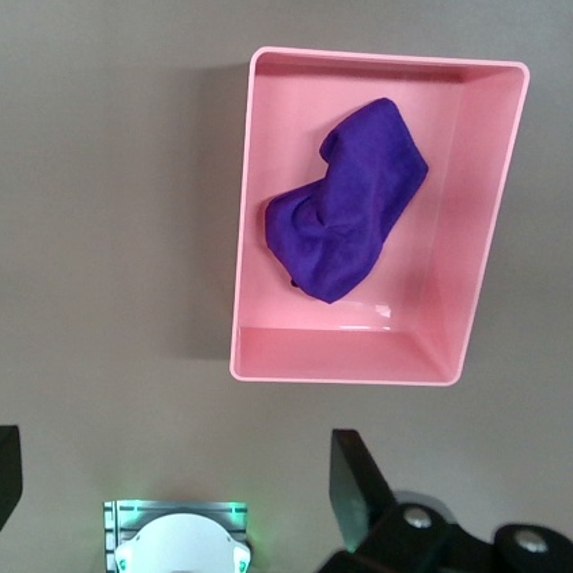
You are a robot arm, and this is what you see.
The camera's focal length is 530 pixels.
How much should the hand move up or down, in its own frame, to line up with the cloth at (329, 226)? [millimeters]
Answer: up: 39 millimeters
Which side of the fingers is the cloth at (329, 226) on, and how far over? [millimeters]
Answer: right: 132 millimeters
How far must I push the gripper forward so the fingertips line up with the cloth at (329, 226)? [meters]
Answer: 0.391 meters
